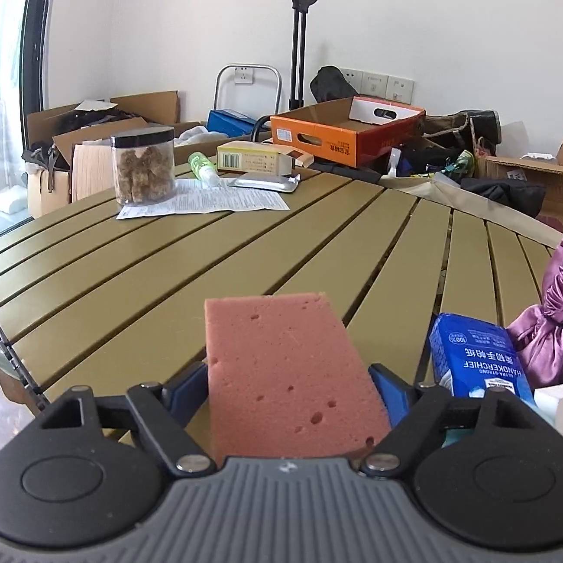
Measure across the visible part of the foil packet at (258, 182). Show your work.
True span ~ 9.4 cm
Edge pixels: (233, 181), (297, 184)
Span in pixels = sqrt((297 - 233)**2 + (184 - 181)**2) = 64 px
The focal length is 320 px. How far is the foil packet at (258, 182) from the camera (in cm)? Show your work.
Depth = focal length * true span / span in pixels = 320 * 9.4 / 64 = 47.0 cm
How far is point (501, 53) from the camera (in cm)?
63.1
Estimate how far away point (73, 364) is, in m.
0.16
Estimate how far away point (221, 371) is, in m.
0.13
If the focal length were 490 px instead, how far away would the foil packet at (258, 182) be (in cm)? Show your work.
Depth = focal length * true span / span in pixels = 490 * 9.4 / 64 = 72.0 cm
